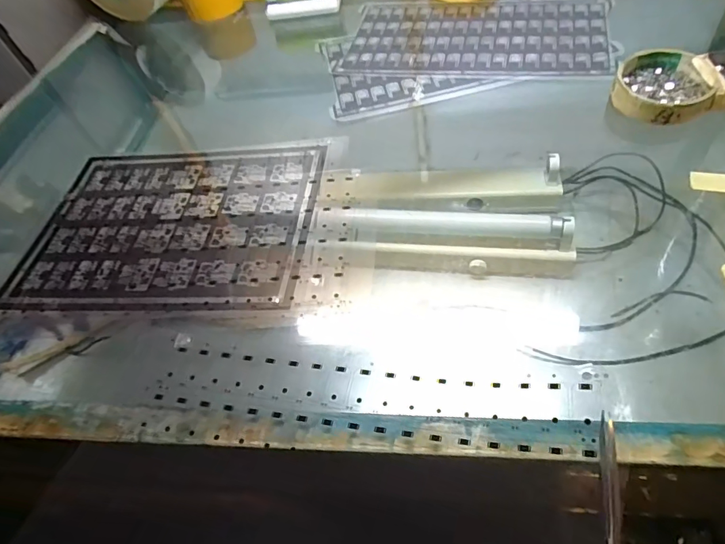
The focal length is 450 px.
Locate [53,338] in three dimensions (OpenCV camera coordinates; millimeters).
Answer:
(-361, 79, 557)

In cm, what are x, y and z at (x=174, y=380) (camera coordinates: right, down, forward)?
(-12.6, 7.4, 31.2)

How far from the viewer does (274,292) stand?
0.34 metres

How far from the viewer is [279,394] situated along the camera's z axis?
0.29 m

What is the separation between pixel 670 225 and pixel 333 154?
0.41 m

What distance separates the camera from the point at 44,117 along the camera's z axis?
645mm

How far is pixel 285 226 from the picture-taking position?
379mm

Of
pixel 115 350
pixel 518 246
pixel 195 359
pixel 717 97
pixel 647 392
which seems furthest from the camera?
pixel 115 350

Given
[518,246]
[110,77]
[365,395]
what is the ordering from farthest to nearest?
1. [110,77]
2. [518,246]
3. [365,395]

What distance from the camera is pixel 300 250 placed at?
1.186ft

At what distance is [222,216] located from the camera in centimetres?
40.0

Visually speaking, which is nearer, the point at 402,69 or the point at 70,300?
the point at 70,300

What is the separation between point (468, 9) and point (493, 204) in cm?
24.2

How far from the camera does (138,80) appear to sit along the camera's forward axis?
79.9 centimetres

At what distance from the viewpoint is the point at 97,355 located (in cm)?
55.6

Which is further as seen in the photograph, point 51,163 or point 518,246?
point 51,163

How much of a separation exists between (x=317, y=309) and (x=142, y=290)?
145 mm

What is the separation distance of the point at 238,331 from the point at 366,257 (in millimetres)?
107

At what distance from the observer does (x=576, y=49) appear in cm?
46.2

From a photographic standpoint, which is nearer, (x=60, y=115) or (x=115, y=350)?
(x=115, y=350)

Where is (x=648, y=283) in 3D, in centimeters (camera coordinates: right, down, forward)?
(32.0, 1.3, 47.6)

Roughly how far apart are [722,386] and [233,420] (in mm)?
440

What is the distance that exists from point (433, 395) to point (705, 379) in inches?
12.56
